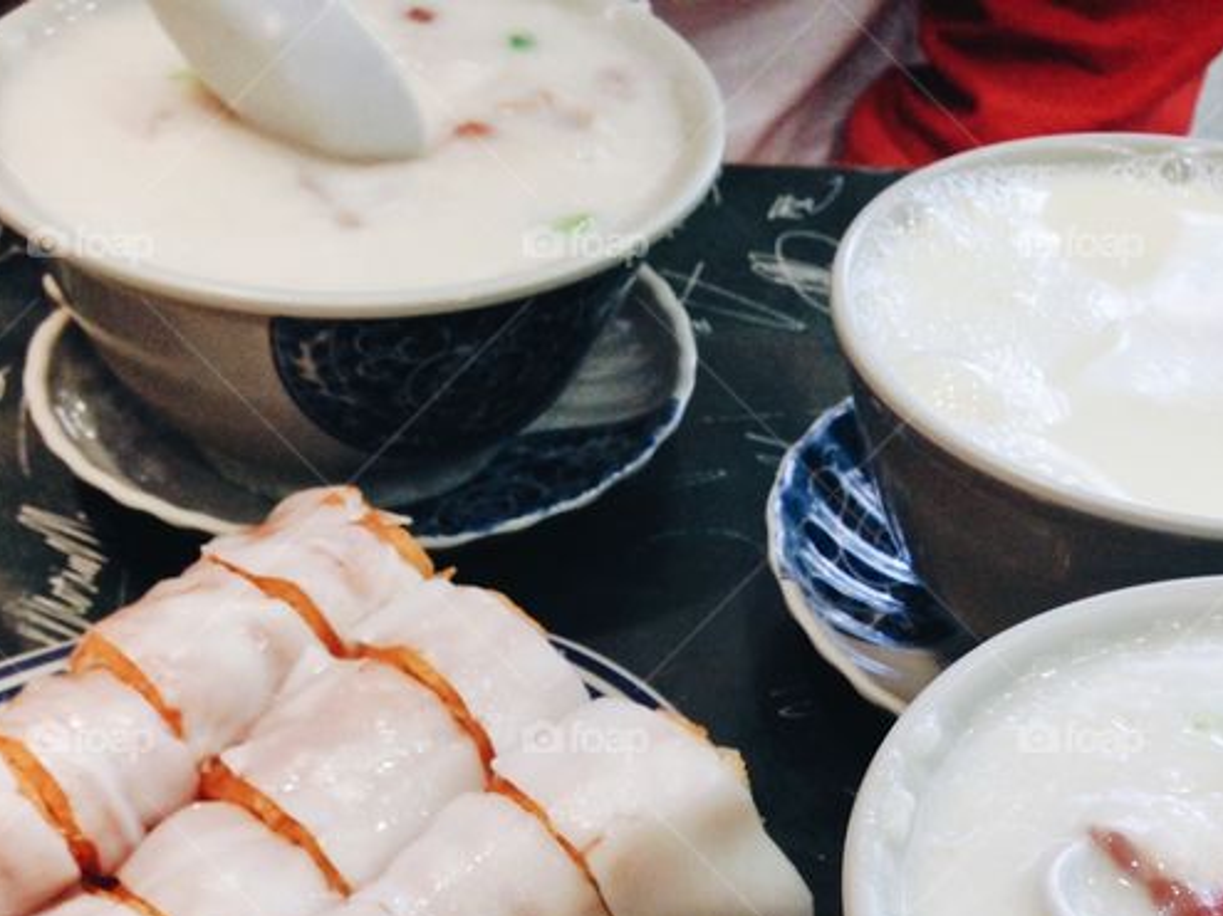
When the white ceramic bowl near [1107, 535] and the white saucer near [456, 516] are compared by distance to the camera, the closer is the white ceramic bowl.
In the real world, the longest dimension of the white saucer near [456, 516] is about 0.17m.
Along the camera's viewing axis, the bowl of congee near [1182, 375] is 0.71m out.
